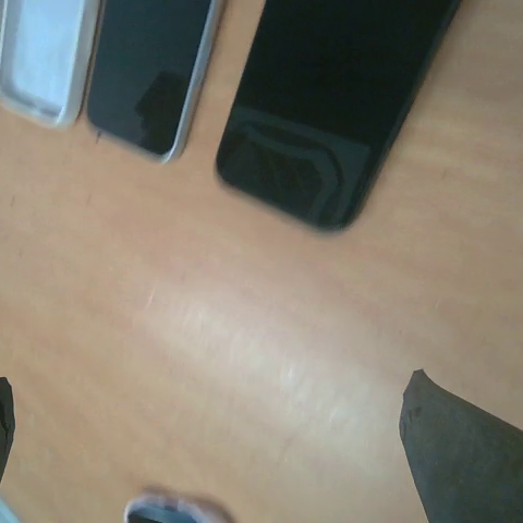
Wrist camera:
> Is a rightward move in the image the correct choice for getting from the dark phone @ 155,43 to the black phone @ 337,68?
yes
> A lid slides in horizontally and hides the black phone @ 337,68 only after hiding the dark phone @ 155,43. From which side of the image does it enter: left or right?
left
